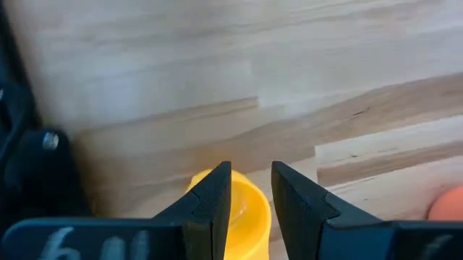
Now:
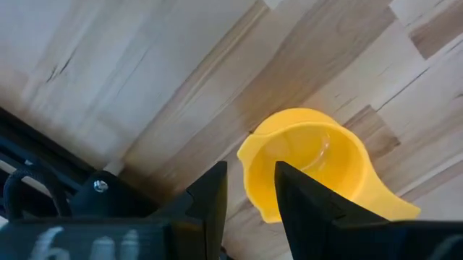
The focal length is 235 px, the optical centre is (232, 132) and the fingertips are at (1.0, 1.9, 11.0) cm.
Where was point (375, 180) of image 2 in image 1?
[266, 247]
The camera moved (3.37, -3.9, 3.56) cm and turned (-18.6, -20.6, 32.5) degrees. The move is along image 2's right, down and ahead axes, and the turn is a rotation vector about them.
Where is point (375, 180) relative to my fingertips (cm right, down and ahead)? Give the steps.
Same point in image 1: (266, 247)
Lens distortion: small
Without the rotation = (266, 247) rotated by (18.6, 20.6, -32.5) degrees = (393, 114)
Disparity in y = 114 - 180 = -66 px
Pixels from centre = 114 - 132 = -18 px
Depth = (focal length · move down - pixels from centre · move ahead) / disparity = (235 · (-3.9) - (-18) · 3.56) / (-66) = (-916.5 - (-64.08)) / (-66) = -852.42 / (-66) = 12.9 cm
Right of the camera = (x - centre x) · depth / focal length = (375 - 232) · 12.9 / 235 = 7.8 cm
Down from the camera = (y - centre y) · depth / focal length = (180 - 132) · 12.9 / 235 = 2.6 cm
Offset = (right, down, depth) - fingertips = (7.8, 2.6, 12.9) - (1.0, 1.9, 11.0) = (6.8, 0.7, 1.9) cm
Would closing now pinch that exact spot? no
